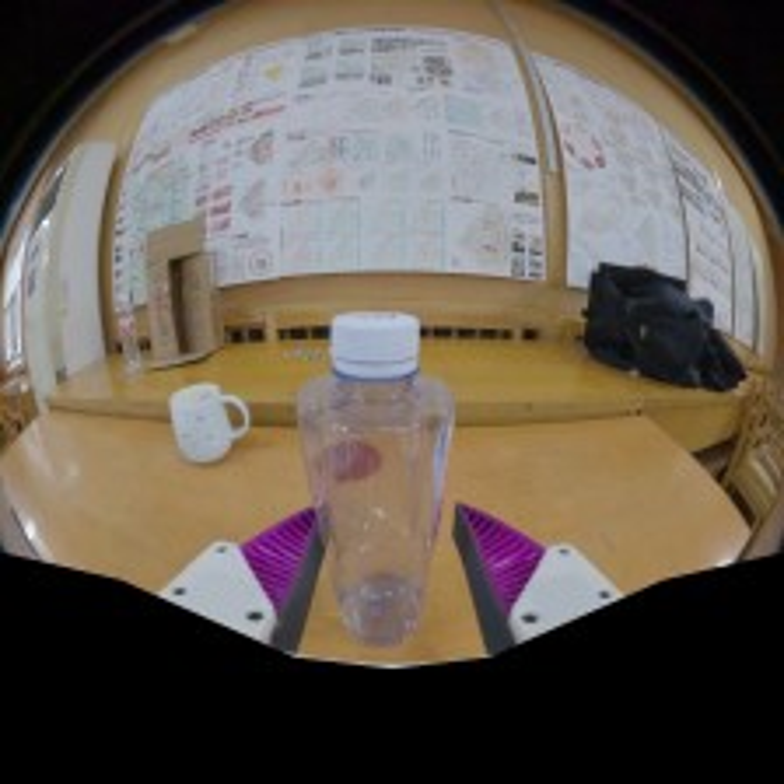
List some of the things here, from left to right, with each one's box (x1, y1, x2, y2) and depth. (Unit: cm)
- cardboard box: [147, 217, 224, 368], 73.1 cm
- white mug: [168, 385, 248, 462], 35.4 cm

